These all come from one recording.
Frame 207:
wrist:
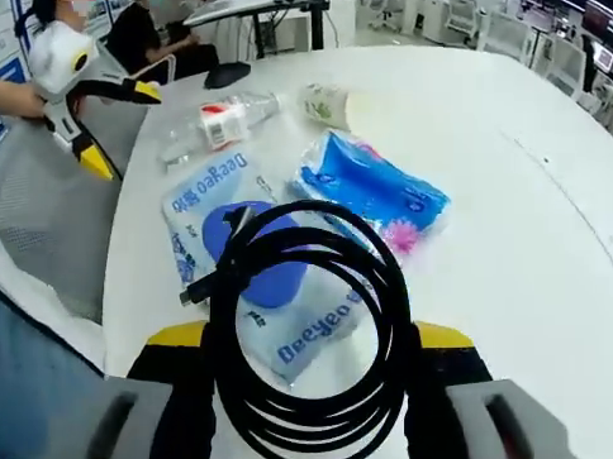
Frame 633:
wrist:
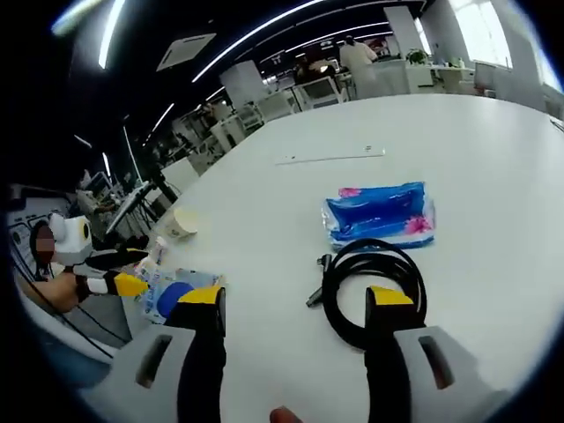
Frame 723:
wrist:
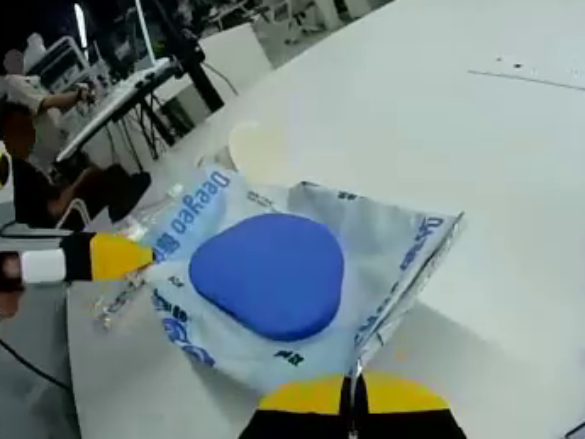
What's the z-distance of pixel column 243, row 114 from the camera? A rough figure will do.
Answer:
Around 591 millimetres.
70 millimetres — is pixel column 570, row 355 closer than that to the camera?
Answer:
Nope.
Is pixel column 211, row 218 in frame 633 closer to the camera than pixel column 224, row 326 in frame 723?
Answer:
Nope.
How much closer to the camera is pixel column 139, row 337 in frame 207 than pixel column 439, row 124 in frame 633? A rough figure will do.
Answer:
157 millimetres.
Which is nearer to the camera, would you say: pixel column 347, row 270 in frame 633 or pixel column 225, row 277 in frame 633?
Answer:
Pixel column 347, row 270 in frame 633.
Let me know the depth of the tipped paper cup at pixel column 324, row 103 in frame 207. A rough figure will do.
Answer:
Around 284 millimetres.
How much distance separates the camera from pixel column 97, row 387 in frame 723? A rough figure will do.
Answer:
Around 281 millimetres.
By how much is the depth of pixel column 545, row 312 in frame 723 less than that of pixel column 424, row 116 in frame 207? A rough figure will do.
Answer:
189 millimetres.
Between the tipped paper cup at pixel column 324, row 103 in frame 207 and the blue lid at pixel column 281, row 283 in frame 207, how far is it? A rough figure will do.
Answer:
Around 209 millimetres.
